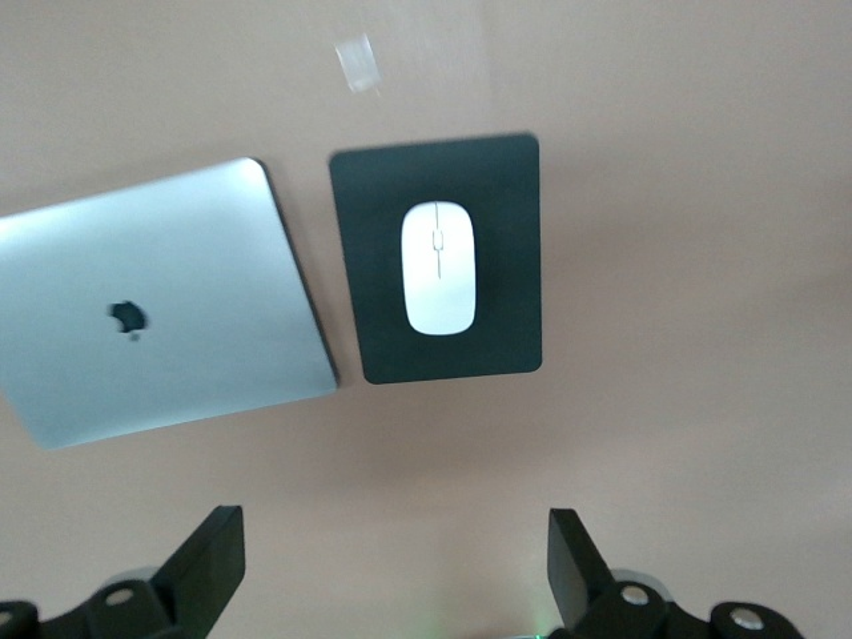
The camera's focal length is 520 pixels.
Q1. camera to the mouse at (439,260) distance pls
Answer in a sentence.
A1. The distance from the camera to the mouse at (439,260) is 41.5 cm.

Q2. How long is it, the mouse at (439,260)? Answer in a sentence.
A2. Measured end to end, the mouse at (439,260) is approximately 11.2 cm.

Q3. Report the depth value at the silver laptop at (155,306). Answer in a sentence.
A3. Seen from the camera, the silver laptop at (155,306) lies at a depth of 43.1 cm.

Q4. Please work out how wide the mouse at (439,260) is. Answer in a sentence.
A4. The width of the mouse at (439,260) is 5.8 cm.

